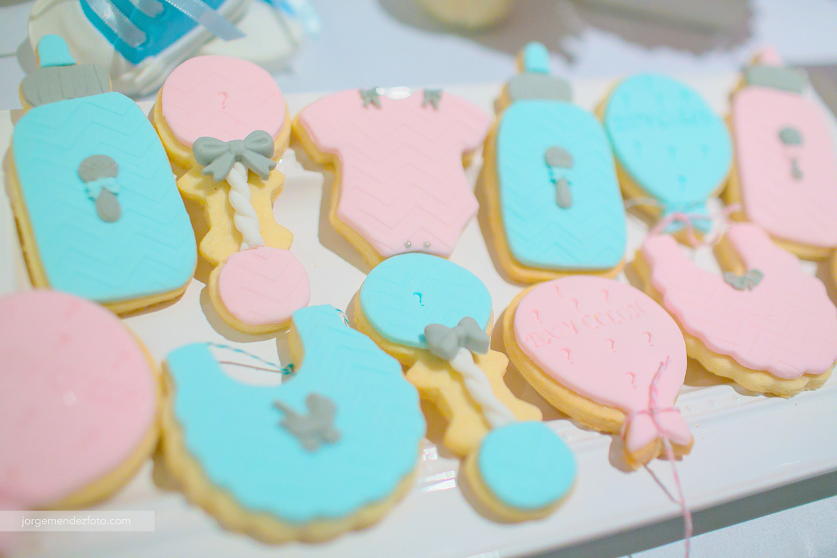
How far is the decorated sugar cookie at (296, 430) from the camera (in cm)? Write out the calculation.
Edge pixels: (161, 424), (425, 424)
Physical size ≈ 9.0 cm
Size in the image = 425 − 161 = 264 px
Focal length ≈ 1120 px
Depth = focal length × physical size / size in the image = 1120 × 9.0 / 264 = 38.2 cm
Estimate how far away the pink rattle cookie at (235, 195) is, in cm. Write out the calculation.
Edge pixels: (197, 57), (286, 328)
Physical size ≈ 11.1 cm
Size in the image = √((286 − 197)² + (328 − 57)²) = 285 px
Depth = focal length × physical size / size in the image = 1120 × 11.1 / 285 = 43.6 cm
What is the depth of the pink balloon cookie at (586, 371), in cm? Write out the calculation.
Edge pixels: (510, 302), (691, 448)
Physical size ≈ 8.9 cm
Size in the image = √((691 − 510)² + (448 − 302)²) = 233 px
Depth = focal length × physical size / size in the image = 1120 × 8.9 / 233 = 42.8 cm
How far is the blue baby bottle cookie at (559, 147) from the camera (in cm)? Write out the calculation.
Edge pixels: (531, 42), (559, 277)
Physical size ≈ 10.0 cm
Size in the image = √((559 − 531)² + (277 − 42)²) = 237 px
Depth = focal length × physical size / size in the image = 1120 × 10.0 / 237 = 47.3 cm
